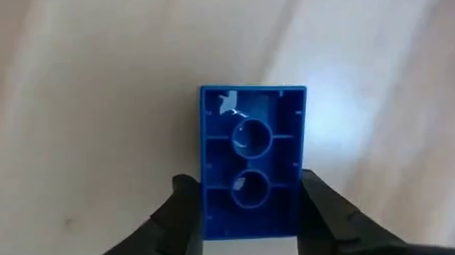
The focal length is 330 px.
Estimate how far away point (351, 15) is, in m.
0.12
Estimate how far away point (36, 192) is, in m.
0.13
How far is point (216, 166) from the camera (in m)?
0.10
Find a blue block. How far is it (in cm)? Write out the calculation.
Pixel: (251, 114)
Edges: (253, 86), (253, 237)
Apparent size = 237 - 86 = 151 px
True size ≈ 4.5 cm
Depth = focal length · true size / apparent size = 330 · 4.5 / 151 = 9.8 cm
